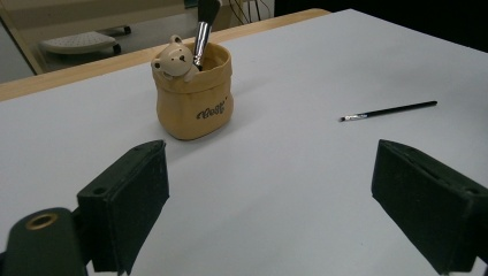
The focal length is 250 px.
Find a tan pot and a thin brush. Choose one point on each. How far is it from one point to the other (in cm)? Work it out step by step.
Tan pot: at (196, 101), depth ≈ 24.1 cm
Thin brush: at (207, 12), depth ≈ 26.1 cm
Difference across the image ≈ 9.8 cm
Depth difference = 26.1 − 24.1 = 2.0 cm
Distance = √(difference across the image² + depth difference²) = √(9.8² + 2.0²) = 10.0 cm
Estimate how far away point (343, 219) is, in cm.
20.9
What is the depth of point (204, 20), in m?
0.262
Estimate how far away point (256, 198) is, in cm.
22.2
